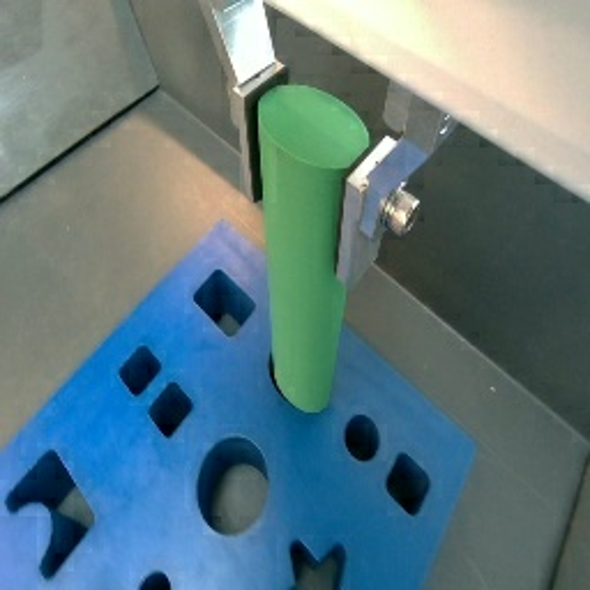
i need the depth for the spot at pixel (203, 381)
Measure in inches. About 9.5 in
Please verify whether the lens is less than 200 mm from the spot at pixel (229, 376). No
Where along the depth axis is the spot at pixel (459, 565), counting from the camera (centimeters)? About 23.8 cm
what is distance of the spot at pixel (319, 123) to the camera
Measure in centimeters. About 11.8 cm
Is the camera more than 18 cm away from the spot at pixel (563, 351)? Yes
